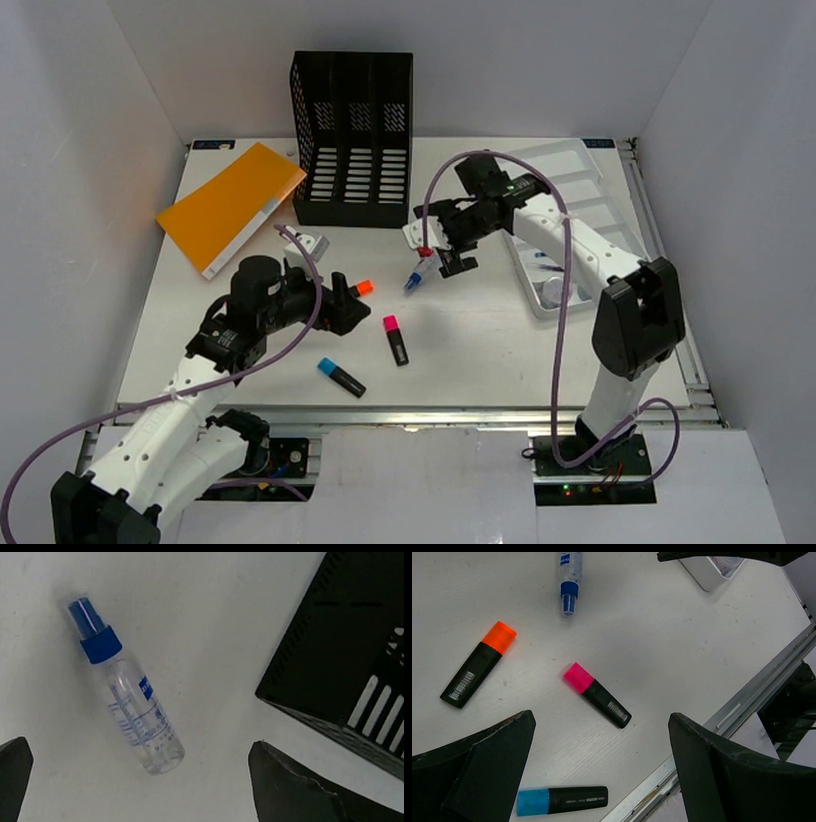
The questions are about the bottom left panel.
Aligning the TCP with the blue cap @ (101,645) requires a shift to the left.
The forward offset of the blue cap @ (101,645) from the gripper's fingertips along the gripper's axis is eleven centimetres.
